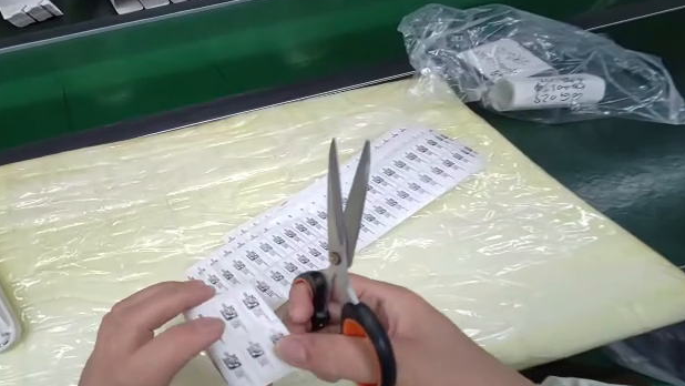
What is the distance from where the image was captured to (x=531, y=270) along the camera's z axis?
338 mm

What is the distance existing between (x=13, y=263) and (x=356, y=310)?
292 millimetres

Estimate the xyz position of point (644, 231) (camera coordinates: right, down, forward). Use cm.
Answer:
(24.4, 4.4, 40.7)

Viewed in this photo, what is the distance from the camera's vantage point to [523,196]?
1.255ft

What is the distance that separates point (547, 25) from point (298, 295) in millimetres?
420

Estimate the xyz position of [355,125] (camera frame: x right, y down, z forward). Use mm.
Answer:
(8, -94, 392)

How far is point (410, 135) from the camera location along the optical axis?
1.279 feet

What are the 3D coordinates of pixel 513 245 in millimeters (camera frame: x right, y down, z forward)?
(128, 57, 346)

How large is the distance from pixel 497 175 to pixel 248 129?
24.8cm

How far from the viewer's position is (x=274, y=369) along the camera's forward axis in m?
0.174

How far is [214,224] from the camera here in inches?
11.66

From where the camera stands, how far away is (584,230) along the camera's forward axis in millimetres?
375

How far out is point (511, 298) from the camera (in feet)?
1.047

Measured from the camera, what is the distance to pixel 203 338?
0.128 meters

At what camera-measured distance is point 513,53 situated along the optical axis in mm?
501
